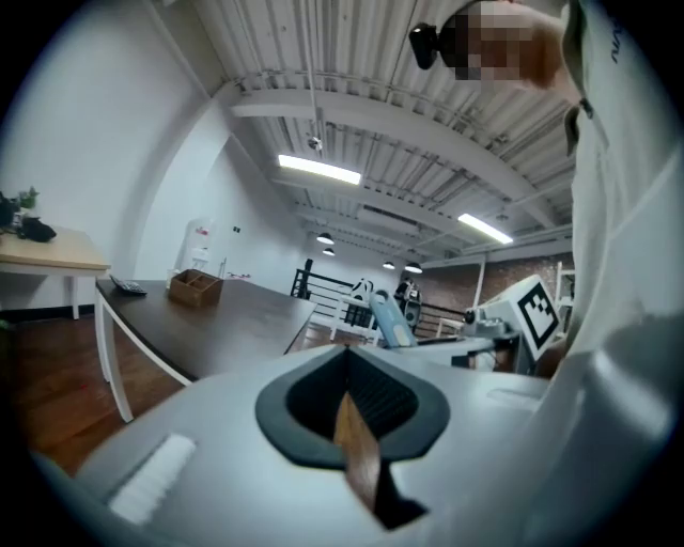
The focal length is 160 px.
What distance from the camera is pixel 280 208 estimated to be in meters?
4.140

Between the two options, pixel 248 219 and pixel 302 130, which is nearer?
pixel 302 130

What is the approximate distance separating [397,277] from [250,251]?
4231mm

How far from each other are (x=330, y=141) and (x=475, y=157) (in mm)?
1954

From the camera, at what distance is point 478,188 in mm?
1957

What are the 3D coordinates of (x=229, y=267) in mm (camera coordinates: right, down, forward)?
(-2216, -56, 2751)

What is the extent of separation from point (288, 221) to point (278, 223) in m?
0.561

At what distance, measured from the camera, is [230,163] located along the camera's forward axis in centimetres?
191.7

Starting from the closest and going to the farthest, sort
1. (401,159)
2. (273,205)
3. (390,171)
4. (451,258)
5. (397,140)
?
(397,140) < (401,159) < (390,171) < (273,205) < (451,258)

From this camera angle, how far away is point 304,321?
2.732 ft

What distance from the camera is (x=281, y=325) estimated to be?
0.681 meters

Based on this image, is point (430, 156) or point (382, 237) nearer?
point (430, 156)

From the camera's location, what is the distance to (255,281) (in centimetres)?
393.1

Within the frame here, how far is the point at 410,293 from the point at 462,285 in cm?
237.0

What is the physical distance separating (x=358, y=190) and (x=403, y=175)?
0.979 metres

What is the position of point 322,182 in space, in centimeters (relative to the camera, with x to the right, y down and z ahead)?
(-43.5, -182.9, 306.6)

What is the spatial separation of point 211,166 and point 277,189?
90.37 inches

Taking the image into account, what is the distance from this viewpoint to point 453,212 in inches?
113.56

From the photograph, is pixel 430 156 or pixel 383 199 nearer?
pixel 430 156

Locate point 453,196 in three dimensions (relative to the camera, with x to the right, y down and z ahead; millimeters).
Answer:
(1981, -1341, 2412)

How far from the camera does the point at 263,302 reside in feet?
3.061

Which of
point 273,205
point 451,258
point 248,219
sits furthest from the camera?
point 451,258

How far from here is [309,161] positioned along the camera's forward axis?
6.049 ft
